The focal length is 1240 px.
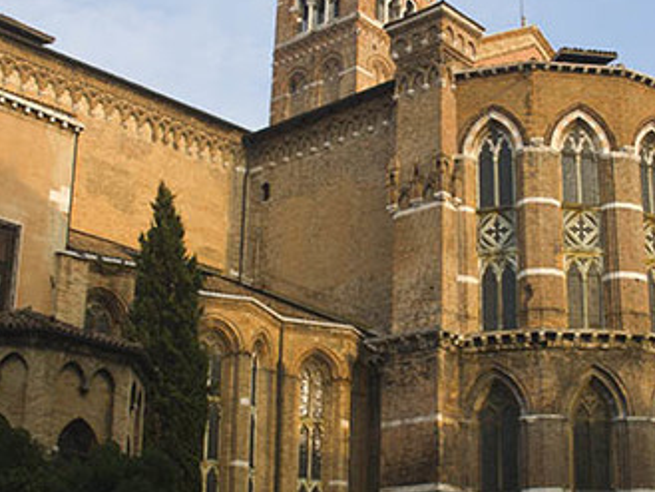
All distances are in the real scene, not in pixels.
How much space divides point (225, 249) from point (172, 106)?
5.38m

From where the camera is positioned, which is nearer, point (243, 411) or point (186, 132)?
point (243, 411)

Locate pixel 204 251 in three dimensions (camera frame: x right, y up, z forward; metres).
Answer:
(-4.28, -0.20, 43.18)

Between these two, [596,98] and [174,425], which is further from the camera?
[596,98]

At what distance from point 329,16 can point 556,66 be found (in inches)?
1204

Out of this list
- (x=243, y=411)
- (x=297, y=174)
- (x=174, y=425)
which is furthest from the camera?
(x=297, y=174)

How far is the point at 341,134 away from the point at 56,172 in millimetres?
12613

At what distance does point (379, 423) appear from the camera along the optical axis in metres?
37.4

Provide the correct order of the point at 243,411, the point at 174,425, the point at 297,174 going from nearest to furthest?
the point at 174,425
the point at 243,411
the point at 297,174

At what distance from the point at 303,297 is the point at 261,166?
19.9ft

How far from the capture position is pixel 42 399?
24.3 meters

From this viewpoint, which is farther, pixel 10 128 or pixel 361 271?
pixel 361 271

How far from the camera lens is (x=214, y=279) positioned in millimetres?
37673

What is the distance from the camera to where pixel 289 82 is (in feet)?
225

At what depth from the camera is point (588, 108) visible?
38503mm

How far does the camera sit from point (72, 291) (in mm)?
31908

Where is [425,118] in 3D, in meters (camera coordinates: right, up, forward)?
(3.07, 4.00, 39.06)

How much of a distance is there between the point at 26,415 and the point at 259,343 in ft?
37.9

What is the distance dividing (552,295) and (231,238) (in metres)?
13.0

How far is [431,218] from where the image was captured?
37.7m

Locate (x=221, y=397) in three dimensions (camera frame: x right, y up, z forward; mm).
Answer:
(-2884, -4137, 34032)

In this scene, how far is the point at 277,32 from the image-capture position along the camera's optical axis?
232ft

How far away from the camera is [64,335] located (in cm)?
2484
